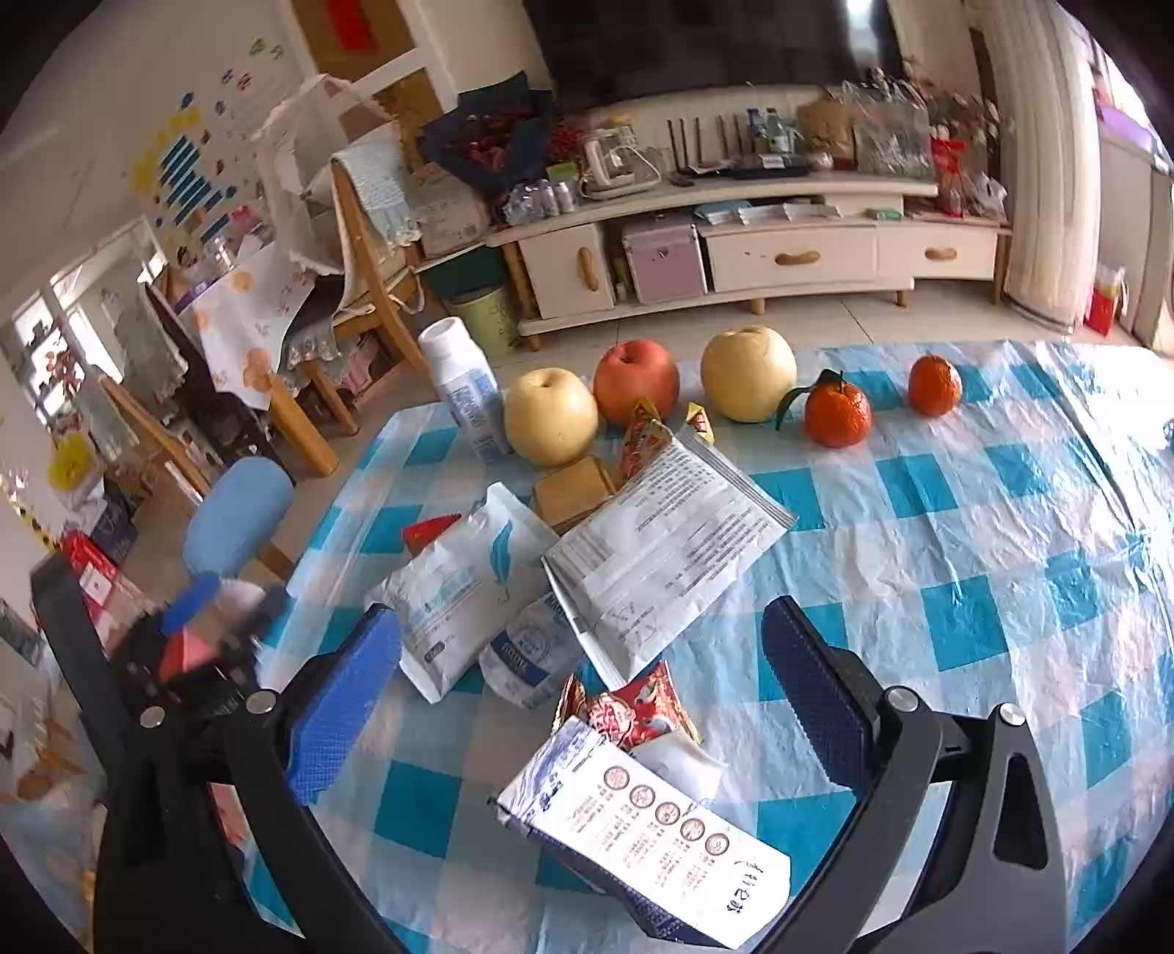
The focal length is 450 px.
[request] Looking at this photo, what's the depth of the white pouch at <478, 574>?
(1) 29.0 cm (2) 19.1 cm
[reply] (1) 29.0 cm
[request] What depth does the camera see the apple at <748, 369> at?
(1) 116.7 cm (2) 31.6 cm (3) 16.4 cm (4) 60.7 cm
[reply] (2) 31.6 cm
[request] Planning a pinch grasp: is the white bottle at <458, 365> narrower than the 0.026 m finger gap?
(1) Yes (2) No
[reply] (2) No
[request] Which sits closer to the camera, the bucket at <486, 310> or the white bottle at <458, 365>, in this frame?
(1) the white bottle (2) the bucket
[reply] (1) the white bottle
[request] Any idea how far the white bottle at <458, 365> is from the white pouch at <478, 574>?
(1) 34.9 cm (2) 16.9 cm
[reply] (2) 16.9 cm
